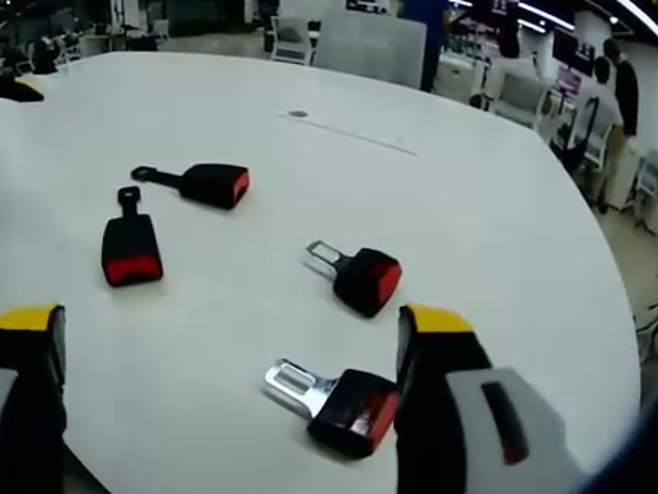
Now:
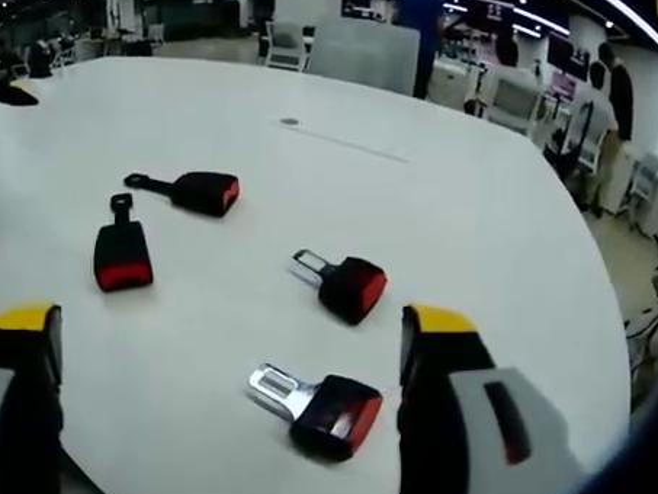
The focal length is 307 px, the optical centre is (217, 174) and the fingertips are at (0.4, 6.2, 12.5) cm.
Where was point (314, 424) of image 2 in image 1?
[333, 421]
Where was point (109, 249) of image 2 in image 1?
[117, 242]
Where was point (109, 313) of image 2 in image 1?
[118, 307]
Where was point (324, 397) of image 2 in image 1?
[343, 392]
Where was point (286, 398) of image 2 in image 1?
[304, 395]
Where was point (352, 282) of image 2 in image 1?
[368, 274]
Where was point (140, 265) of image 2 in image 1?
[149, 258]
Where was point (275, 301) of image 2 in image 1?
[289, 294]
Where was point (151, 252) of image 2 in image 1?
[160, 245]
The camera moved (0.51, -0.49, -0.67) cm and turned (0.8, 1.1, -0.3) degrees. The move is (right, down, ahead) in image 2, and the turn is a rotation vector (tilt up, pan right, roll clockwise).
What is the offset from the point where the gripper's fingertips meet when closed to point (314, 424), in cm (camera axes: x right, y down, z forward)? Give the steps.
Same point in image 1: (333, 421)
Lens distortion: too large to triangulate
Depth ≈ 12.1 cm
Right of the camera ≈ 5.3 cm
Down from the camera ≈ 13.8 cm
Offset = (right, down, depth) - fingertips = (5.3, 13.8, 12.1) - (0.4, 6.2, 12.5) = (4.9, 7.6, -0.4) cm
Between the fingers? no
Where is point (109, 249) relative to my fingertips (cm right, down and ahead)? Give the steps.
Same point in image 1: (117, 242)
Lens distortion: small
Without the rotation = (117, 242) rotated by (-0.8, -1.1, 0.3) degrees = (110, 246)
Parallax in y = 246 - 249 = -3 px, too small to triangulate
Depth ≈ 24.4 cm
Right of the camera ≈ -9.2 cm
Down from the camera ≈ 6.3 cm
Offset = (right, down, depth) - fingertips = (-9.2, 6.3, 24.4) - (0.4, 6.2, 12.5) = (-9.6, 0.1, 11.9) cm
Between the fingers? no
